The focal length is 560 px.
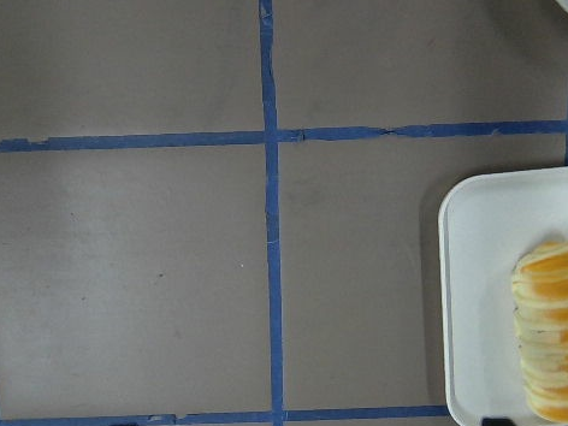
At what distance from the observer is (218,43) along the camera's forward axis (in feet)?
1.397

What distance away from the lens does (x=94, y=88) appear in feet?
1.401

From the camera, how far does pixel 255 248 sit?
45.3 cm

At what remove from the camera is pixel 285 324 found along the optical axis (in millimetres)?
465

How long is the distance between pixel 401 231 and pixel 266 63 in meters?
0.170

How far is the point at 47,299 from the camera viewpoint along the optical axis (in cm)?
45.3

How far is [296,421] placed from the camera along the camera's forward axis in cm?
48.0

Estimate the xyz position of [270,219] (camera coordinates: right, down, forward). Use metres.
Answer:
(-0.011, 0.005, 0.450)

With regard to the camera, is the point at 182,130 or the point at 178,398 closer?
the point at 182,130

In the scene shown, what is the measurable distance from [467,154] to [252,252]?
187 mm

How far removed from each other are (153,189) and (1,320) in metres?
0.171

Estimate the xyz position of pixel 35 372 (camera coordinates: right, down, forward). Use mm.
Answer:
(-211, 135, 464)

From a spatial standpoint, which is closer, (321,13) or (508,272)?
(321,13)

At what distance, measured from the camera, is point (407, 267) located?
46.1 centimetres

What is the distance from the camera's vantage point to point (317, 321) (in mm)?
466

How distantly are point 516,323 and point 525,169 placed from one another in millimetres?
124

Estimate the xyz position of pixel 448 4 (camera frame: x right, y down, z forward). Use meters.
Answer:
(0.123, -0.156, 0.428)

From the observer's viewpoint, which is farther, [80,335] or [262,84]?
[80,335]

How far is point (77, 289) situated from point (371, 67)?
0.293m

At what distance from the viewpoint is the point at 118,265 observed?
0.451 m

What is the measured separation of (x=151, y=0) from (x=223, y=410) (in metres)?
0.337
